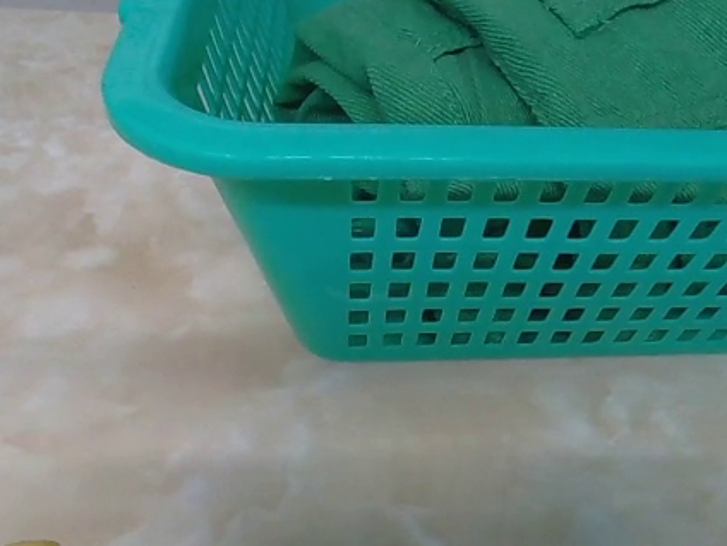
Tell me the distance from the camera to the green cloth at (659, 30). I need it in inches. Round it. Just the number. 8
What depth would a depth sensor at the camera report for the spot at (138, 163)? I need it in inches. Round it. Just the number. 12
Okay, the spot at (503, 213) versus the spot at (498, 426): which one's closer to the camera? spot at (503, 213)
